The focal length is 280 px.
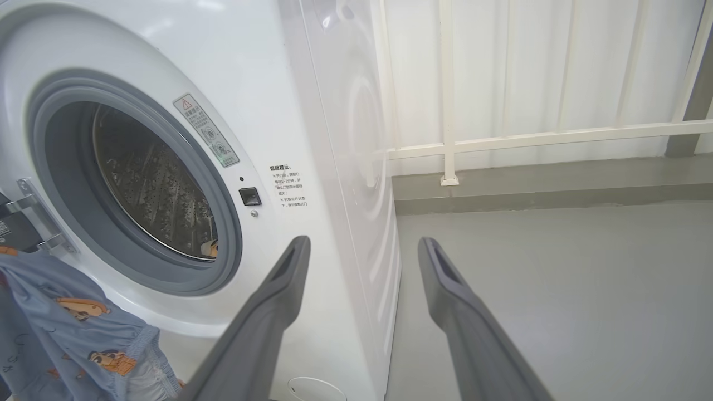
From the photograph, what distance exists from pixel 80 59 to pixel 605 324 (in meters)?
0.948

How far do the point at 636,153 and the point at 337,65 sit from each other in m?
1.328

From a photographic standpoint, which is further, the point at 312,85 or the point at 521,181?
the point at 521,181

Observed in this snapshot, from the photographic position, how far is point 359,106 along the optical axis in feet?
1.355

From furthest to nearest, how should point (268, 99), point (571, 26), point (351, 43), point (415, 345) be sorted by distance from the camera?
point (571, 26) → point (415, 345) → point (351, 43) → point (268, 99)

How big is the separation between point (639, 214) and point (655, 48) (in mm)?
542

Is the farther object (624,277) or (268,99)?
(624,277)

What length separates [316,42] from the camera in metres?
0.264

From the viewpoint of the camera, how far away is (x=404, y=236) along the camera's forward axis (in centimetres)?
102.0

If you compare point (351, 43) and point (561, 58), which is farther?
point (561, 58)

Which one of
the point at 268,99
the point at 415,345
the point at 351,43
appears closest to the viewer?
the point at 268,99

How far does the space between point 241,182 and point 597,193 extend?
3.697ft

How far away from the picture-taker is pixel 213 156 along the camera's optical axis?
30.2 centimetres

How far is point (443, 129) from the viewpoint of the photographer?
1.107 m

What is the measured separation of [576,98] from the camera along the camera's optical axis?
954mm

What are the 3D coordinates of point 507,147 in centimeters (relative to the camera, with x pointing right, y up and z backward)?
(57.9, 29.1, -105.9)

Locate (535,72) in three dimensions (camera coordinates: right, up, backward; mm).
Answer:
(620, 527, -945)

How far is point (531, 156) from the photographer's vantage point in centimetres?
114.1

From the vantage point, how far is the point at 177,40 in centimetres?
22.7

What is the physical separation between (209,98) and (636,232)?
109.4cm

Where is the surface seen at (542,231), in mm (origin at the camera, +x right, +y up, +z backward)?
(596, -30, -880)

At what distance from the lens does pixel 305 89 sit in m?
0.243

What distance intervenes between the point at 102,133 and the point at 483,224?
1042 mm
